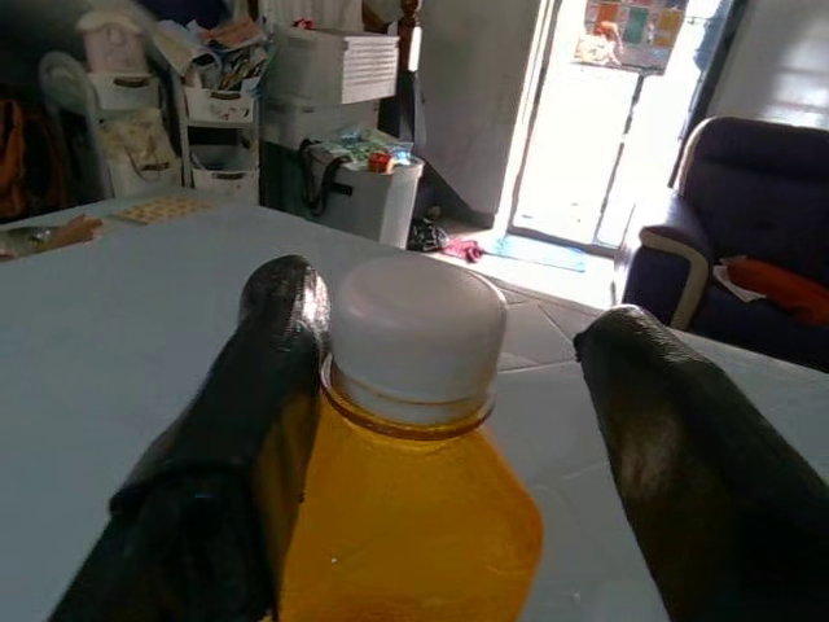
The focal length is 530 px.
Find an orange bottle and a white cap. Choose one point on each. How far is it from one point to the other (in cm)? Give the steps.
Orange bottle: pixel (419, 530), depth ≈ 9.3 cm
White cap: pixel (419, 323), depth ≈ 7.5 cm
Difference in the image plane ≈ 3.7 cm
Depth difference = 9.3 − 7.5 = 1.8 cm
Total distance = √(difference in the image plane² + depth difference²) = √(3.7² + 1.8²) = 4.1 cm
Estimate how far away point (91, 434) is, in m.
0.314
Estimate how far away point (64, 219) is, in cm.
116.9
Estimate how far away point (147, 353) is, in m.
0.394
